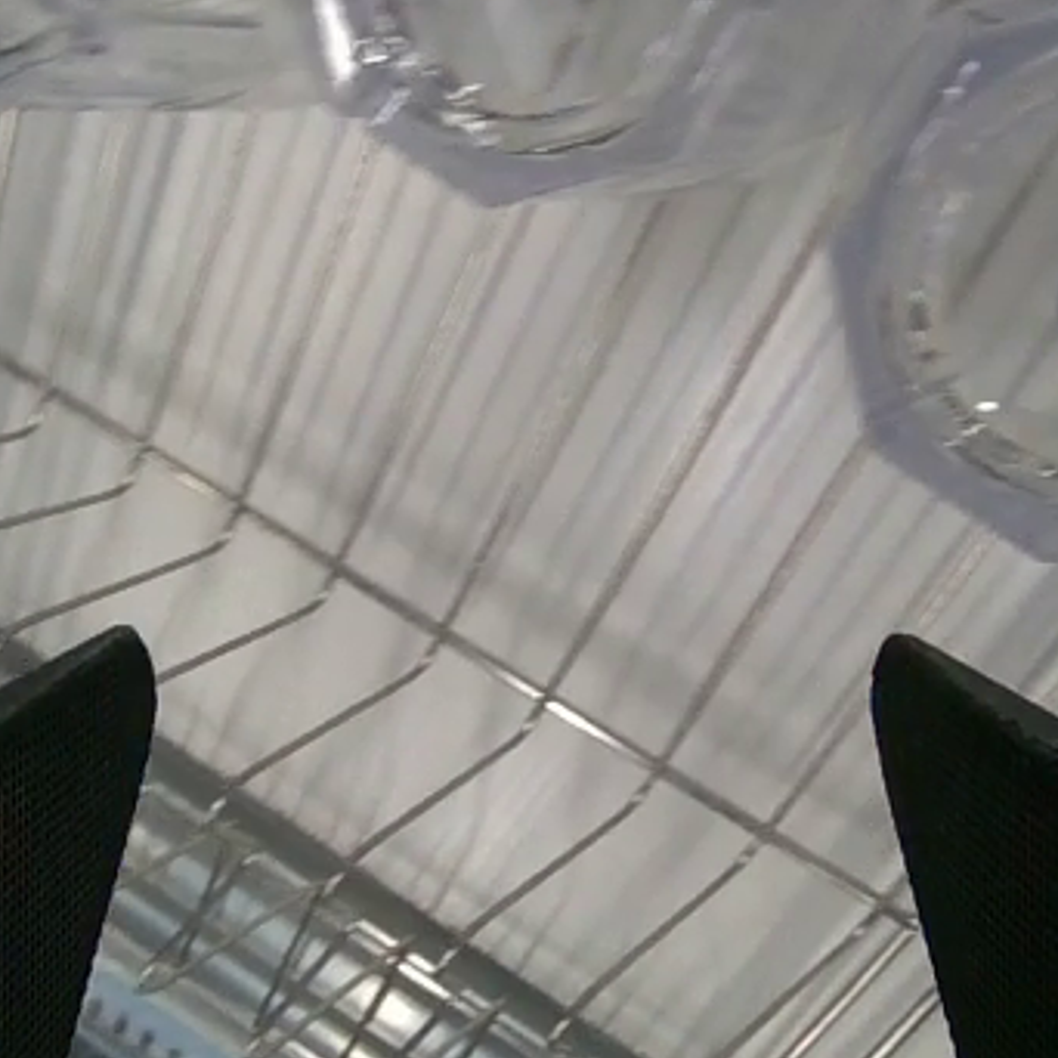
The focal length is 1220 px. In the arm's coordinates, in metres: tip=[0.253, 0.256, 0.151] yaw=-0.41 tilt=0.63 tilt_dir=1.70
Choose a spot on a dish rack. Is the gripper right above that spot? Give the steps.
Dish rack: pixel (499, 527)
Going straight down, the gripper lands at: (727, 398)
Gap right in the picture ≈ -0.055 m
Gap up in the picture ≈ -0.039 m
Picture right, in the arm's axes = (cos(yaw), sin(yaw)) = (cos(-0.41), sin(-0.41)) = (0.917, -0.399)
Picture up, in the arm's axes = (-sin(yaw), cos(yaw)) = (0.399, 0.917)
Move = gap right × picture right + gap up × picture up = -0.055 × (0.917, -0.399) + (-0.039) × (0.399, 0.917) = (-0.066, -0.014) m
Target = tip + move = (0.253, 0.256) + (-0.066, -0.014) = (0.187, 0.242) m
Distance to move = √((-0.066)² + (-0.014)²) = 0.067 m
Lined up (within 0.02 m)? 0.067 ≥ 0.02, so no
